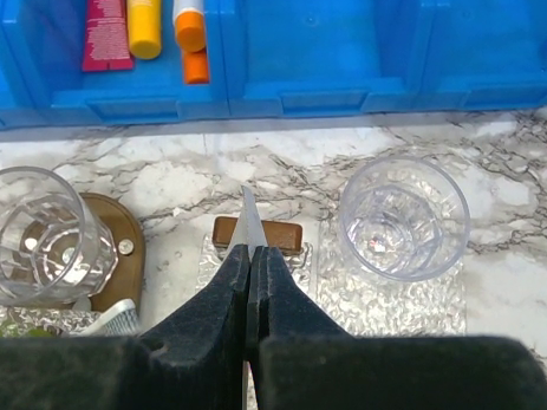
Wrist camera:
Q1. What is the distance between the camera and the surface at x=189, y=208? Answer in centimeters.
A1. The camera is 39.5 cm from the surface at x=189, y=208.

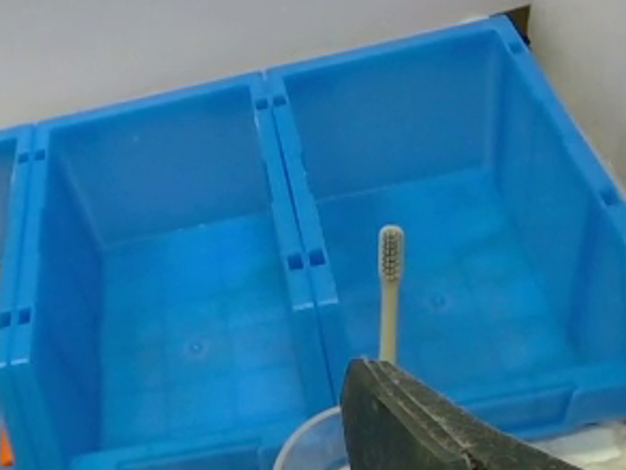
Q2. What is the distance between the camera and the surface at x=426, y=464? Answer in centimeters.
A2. The camera is 10.6 cm from the surface at x=426, y=464.

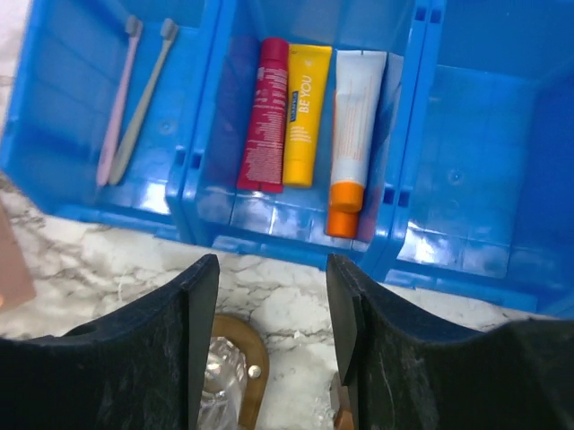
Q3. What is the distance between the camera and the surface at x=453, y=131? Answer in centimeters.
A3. The camera is 35.1 cm from the surface at x=453, y=131.

